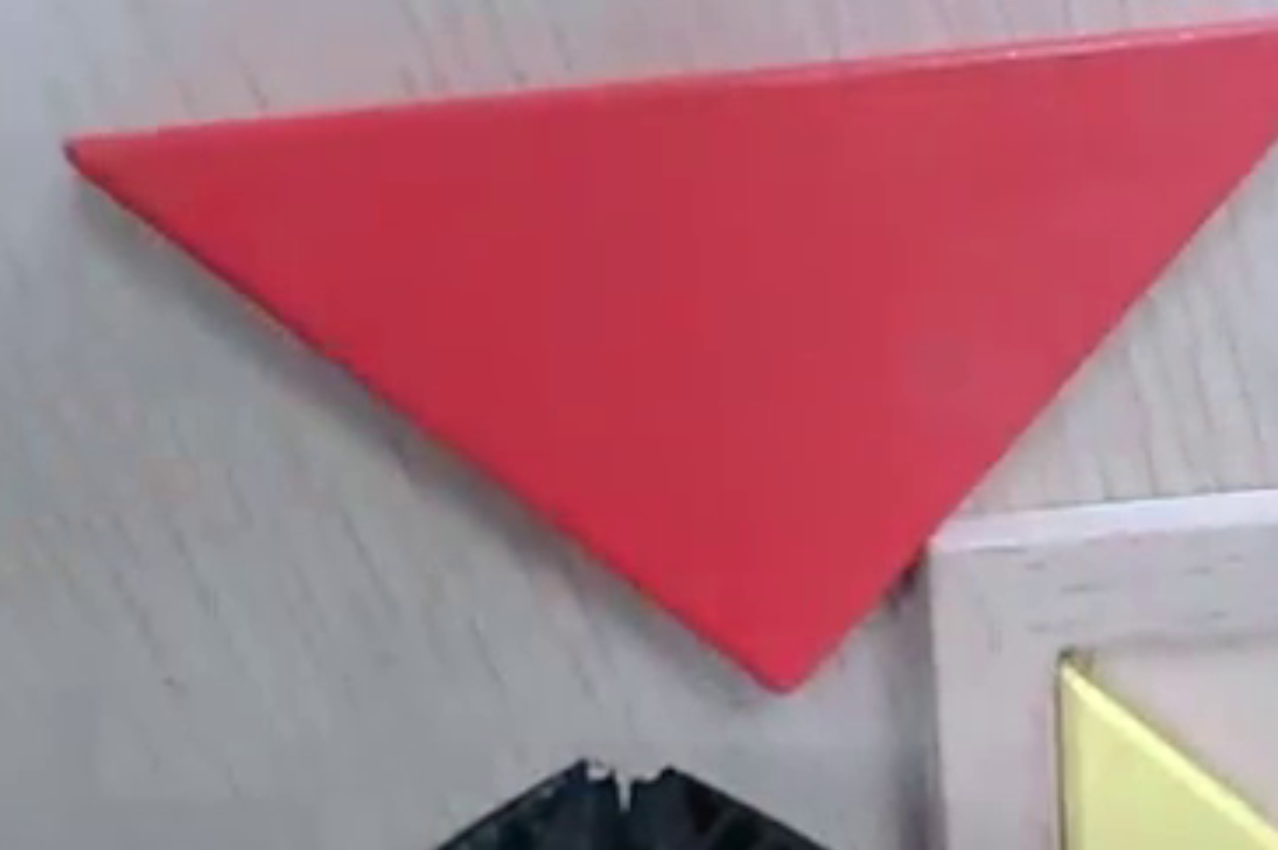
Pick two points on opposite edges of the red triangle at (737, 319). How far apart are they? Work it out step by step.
Actual size ≈ 4.8 cm
Edges: (713, 75), (773, 687)
Apparent size = √((773 - 713)² + (687 - 75)²) = 615 px
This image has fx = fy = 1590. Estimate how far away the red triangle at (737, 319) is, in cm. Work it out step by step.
Depth = focal length · actual size / apparent size = 1590 · 4.8 / 615 = 12.4 cm
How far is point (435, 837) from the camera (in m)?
0.141
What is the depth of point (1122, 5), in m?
0.123
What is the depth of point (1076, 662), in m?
0.132
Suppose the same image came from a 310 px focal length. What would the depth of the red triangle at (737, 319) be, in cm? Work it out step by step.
Depth = focal length · actual size / apparent size = 310 · 4.8 / 615 = 2.4 cm
